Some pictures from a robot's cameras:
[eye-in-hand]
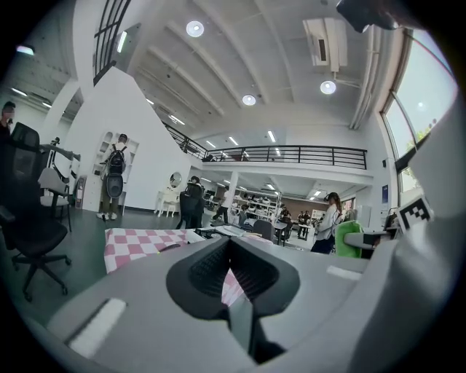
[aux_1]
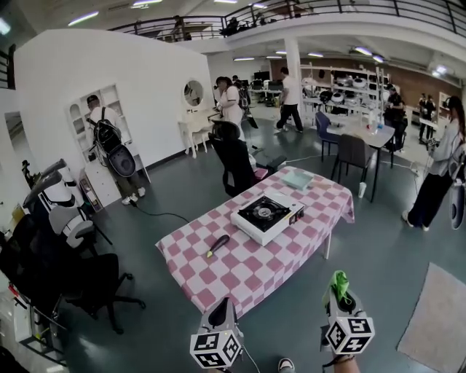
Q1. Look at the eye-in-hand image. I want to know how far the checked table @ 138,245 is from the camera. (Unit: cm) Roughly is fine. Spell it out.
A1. thirty-nine centimetres

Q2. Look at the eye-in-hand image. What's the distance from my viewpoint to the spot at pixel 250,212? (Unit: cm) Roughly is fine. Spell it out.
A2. four hundred twenty-eight centimetres

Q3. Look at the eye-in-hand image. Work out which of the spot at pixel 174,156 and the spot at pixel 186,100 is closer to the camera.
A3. the spot at pixel 174,156

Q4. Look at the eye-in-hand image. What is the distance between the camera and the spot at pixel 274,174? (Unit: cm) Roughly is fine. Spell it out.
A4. three hundred eighty-three centimetres

